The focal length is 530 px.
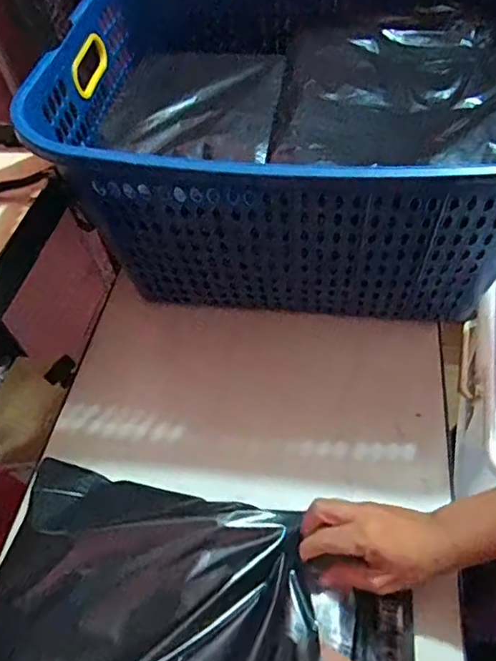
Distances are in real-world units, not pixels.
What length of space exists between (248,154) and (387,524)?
362mm

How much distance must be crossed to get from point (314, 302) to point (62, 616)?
39.5cm

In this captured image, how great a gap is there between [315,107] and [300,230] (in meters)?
0.132

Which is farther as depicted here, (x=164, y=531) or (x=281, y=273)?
(x=281, y=273)

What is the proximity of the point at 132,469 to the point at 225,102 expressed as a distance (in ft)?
1.352

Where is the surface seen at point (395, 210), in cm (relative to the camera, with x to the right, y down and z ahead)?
(13.5, -11.1, 47.2)

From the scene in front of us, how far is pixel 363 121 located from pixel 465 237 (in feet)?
0.514

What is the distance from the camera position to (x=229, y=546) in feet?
1.710

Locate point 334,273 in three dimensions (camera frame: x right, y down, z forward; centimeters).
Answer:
(9.6, -6.5, 58.3)

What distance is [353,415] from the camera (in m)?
0.739

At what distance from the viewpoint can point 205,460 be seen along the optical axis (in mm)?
615

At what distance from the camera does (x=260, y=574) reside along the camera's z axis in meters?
0.510

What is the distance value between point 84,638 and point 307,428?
14.56 inches

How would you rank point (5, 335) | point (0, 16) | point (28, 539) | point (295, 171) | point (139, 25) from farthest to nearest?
point (5, 335), point (0, 16), point (139, 25), point (28, 539), point (295, 171)

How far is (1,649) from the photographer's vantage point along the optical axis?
48.6cm

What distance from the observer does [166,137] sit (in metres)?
0.535

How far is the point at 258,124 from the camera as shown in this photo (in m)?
0.525

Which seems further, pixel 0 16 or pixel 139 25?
pixel 0 16

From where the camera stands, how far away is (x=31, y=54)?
3.121 ft

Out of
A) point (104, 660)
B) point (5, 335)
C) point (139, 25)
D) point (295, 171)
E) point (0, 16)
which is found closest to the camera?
point (295, 171)

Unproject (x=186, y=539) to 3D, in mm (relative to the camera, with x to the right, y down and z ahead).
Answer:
(-56, 189, 527)

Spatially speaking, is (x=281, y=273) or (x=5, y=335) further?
(x=5, y=335)

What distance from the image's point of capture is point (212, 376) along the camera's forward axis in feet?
2.569
